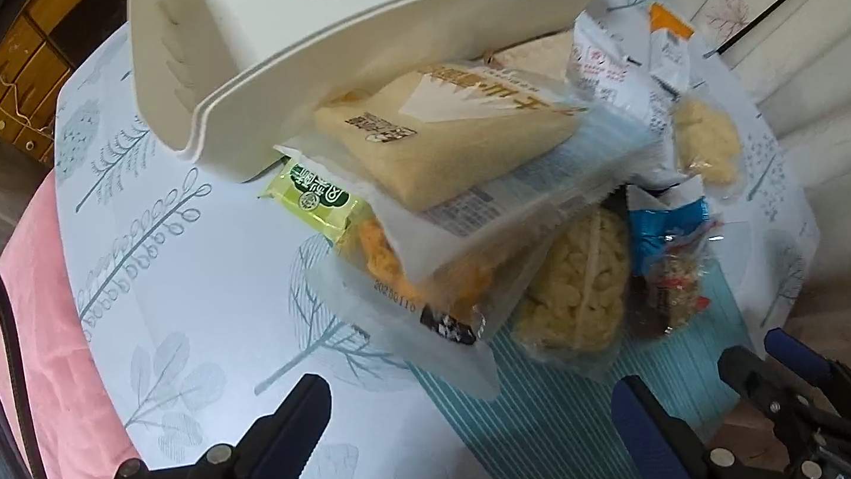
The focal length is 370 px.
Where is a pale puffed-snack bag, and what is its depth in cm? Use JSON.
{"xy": [579, 287], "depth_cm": 18.5}
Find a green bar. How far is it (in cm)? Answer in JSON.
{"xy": [313, 196], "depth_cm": 18.0}
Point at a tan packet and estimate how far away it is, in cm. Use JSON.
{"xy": [446, 133], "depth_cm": 12.5}
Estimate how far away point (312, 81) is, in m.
0.14
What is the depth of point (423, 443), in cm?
18.7
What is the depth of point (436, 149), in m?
0.12
